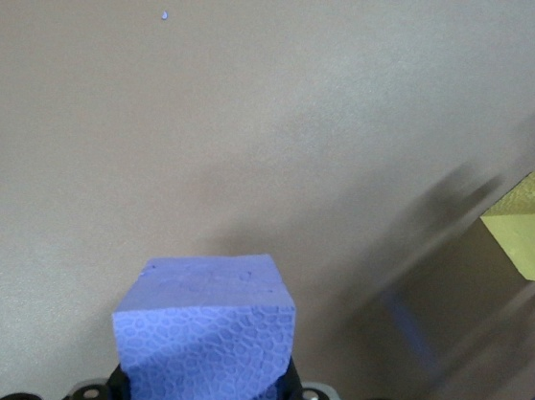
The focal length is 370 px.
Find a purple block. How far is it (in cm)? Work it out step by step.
Pixel: (203, 324)
Endpoints: (119, 357), (289, 357)
Size in the image = 289 - 119 = 170 px
Real size ≈ 5.6 cm
Depth = focal length * real size / size in the image = 370 * 5.6 / 170 = 12.2 cm
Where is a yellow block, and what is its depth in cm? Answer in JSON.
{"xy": [510, 219], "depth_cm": 25.7}
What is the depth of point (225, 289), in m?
0.133
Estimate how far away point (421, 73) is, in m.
0.275
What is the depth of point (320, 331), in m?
0.268
